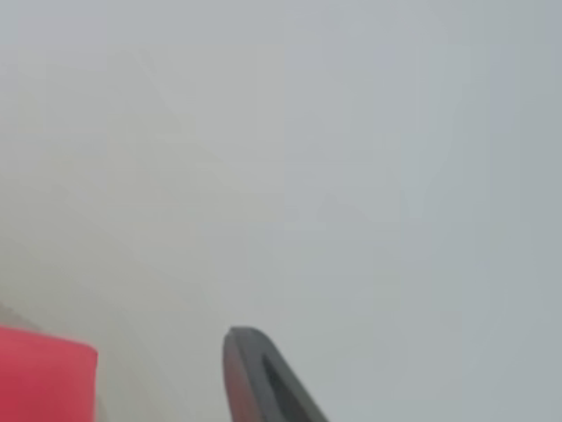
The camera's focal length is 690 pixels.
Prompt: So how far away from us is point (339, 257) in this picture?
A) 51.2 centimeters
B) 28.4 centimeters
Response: A) 51.2 centimeters

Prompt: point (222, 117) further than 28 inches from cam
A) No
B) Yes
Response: A) No

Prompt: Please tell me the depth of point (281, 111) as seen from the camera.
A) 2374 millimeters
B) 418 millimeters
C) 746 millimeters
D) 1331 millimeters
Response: B) 418 millimeters

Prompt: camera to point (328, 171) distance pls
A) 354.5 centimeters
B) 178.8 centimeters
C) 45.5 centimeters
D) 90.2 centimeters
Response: C) 45.5 centimeters

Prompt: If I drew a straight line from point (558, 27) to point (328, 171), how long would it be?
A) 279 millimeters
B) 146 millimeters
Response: B) 146 millimeters

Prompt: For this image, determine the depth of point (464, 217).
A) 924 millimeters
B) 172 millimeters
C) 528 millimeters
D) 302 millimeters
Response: C) 528 millimeters

